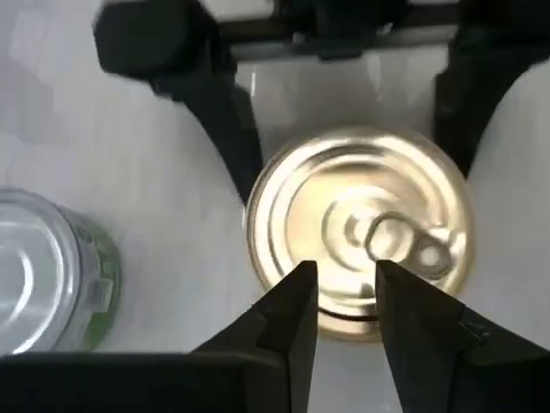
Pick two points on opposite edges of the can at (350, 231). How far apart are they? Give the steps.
Real span: about 8.5 cm
Opposite edges: (262, 283), (457, 170)
Apparent span = sqrt((457 - 262)^2 + (283 - 170)^2) = 225 px
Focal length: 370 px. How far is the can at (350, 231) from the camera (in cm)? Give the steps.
Distance = focal length * real span / apparent span = 370 * 8.5 / 225 = 14.0 cm
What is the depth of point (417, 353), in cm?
7.4
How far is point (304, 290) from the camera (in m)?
0.083
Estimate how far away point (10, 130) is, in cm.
20.7
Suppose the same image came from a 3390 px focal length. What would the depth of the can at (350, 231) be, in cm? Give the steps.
Distance = focal length * real span / apparent span = 3390 * 8.5 / 225 = 128.1 cm
